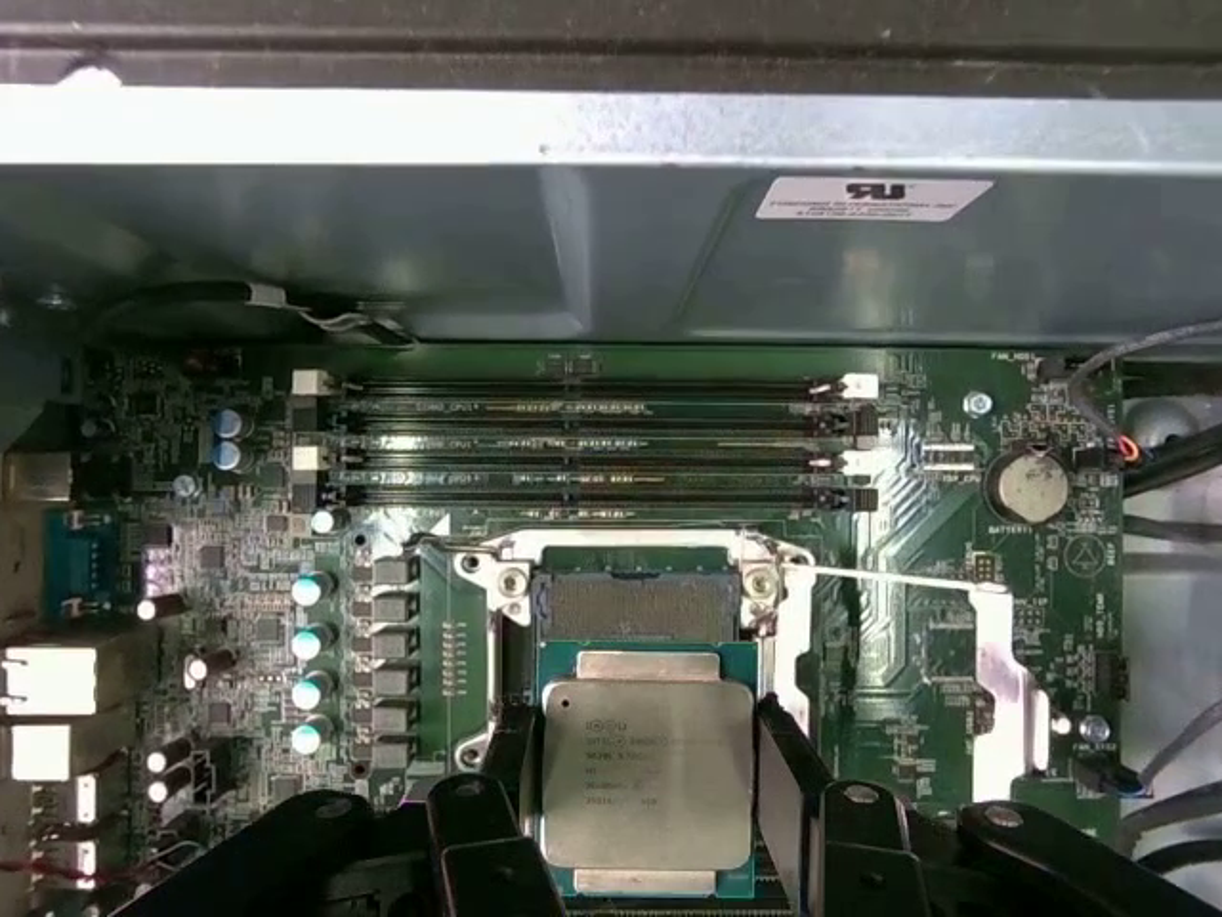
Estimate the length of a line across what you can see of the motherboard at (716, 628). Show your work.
Physical span ~ 30.6 cm
Endpoints: (37, 623), (1120, 632)
Apparent span = sqrt((1120 - 37)**2 + (632 - 623)**2) = 1083 px
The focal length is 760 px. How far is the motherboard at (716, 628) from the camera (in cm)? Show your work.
Distance from the camera = focal length * physical span / apparent span = 760 * 30.6 / 1083 = 21.5 cm
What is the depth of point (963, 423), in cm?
22.0
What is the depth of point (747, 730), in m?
0.149
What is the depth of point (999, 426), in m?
0.219
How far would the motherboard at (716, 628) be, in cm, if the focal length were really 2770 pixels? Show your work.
Distance from the camera = focal length * physical span / apparent span = 2770 * 30.6 / 1083 = 78.3 cm
